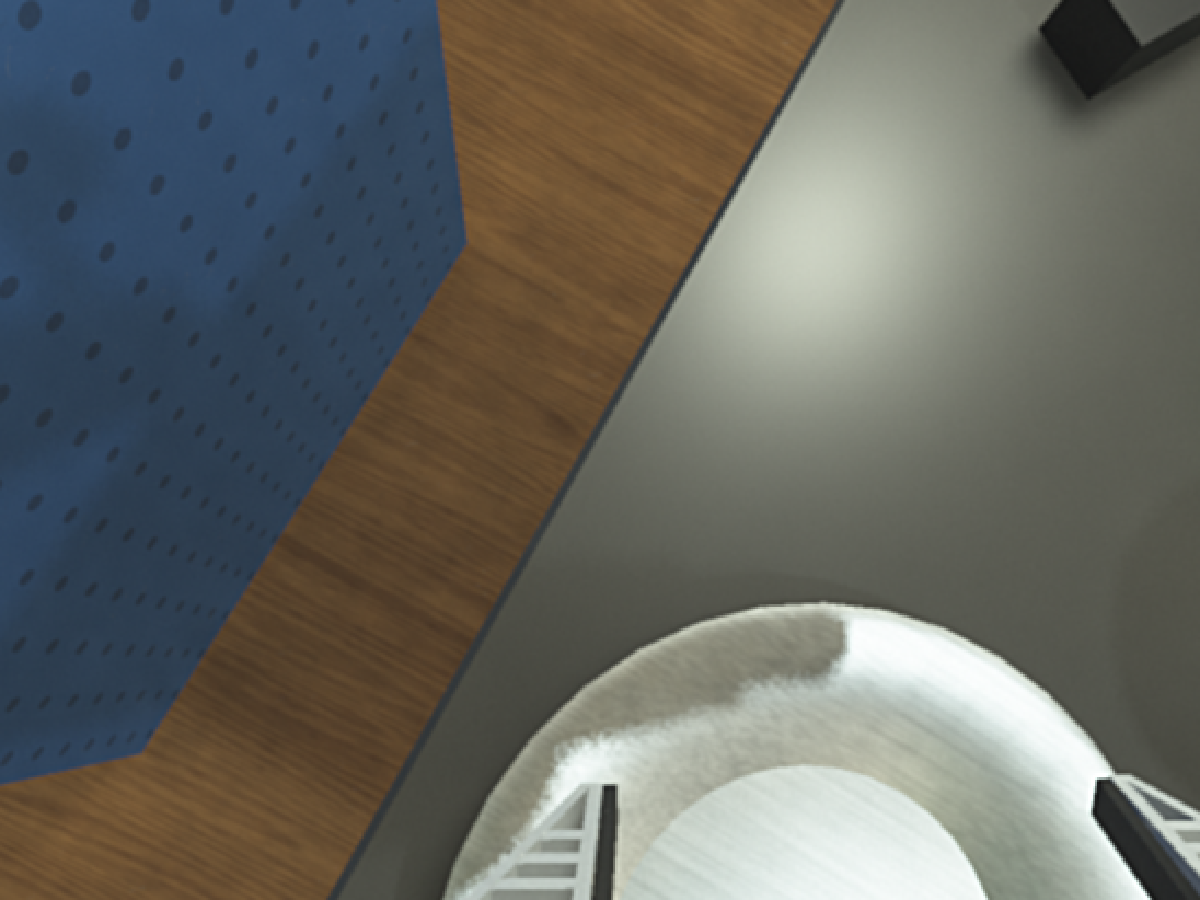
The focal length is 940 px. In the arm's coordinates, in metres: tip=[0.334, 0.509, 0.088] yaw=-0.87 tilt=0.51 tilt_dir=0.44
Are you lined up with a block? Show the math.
Block: at (1137, 20)
Spot straight below the gripper: (758, 760)
Gap right in the picture: about 0.092 m
Gap up in the picture: about 0.167 m
Picture right, in the arm's axes = (cos(yaw), sin(yaw)) = (cos(-0.87), sin(-0.87)) = (0.645, -0.764)
Picture up, in the arm's axes = (-sin(yaw), cos(yaw)) = (0.764, 0.645)
Move = gap right * picture right + gap up * picture up = 0.092 * (0.645, -0.764) + 0.167 * (0.764, 0.645) = (0.187, 0.037) m
New position = tip + move = (0.334, 0.509) + (0.187, 0.037) = (0.521, 0.546) m
Length of the move = sqrt(0.187^2 + 0.037^2) = 0.191 m
Lined up (within 0.02 m)? 0.191 >= 0.02, so no
